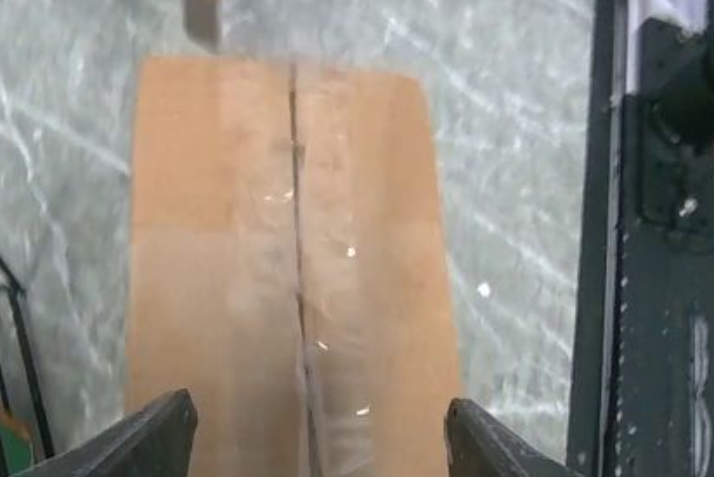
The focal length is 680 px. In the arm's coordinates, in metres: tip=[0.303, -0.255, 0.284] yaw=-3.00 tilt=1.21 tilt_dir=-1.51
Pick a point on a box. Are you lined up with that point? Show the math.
Box: pixel (290, 300)
Going straight down, the gripper lands at: (289, 444)
Gap right in the image ≈ -0.001 m
Gap up in the image ≈ 0.044 m
Image right, in the arm's axes = (cos(yaw), sin(yaw)) = (cos(-3.00), sin(-3.00)) = (-0.990, -0.141)
Image up, in the arm's axes = (-sin(yaw), cos(yaw)) = (0.141, -0.990)
Move = gap right × image right + gap up × image up = -0.001 × (-0.990, -0.141) + 0.044 × (0.141, -0.990) = (0.007, -0.043) m
Target = tip + move = (0.303, -0.255) + (0.007, -0.043) = (0.310, -0.298) m
Length of the move = √(0.007² + (-0.043)²) = 0.044 m
Lined up (within 0.02 m)? 0.044 ≥ 0.02, so no
